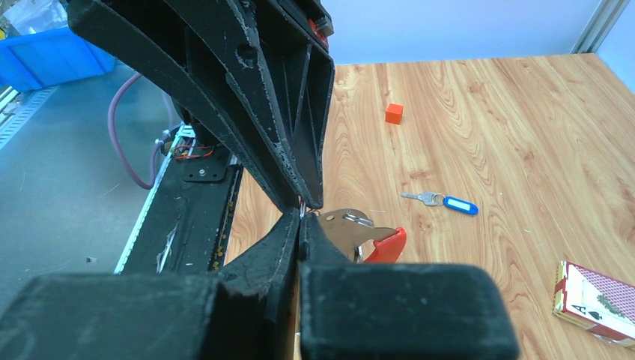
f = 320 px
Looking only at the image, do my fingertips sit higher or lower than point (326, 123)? lower
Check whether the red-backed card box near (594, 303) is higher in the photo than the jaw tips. no
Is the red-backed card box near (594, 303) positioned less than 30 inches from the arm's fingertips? yes
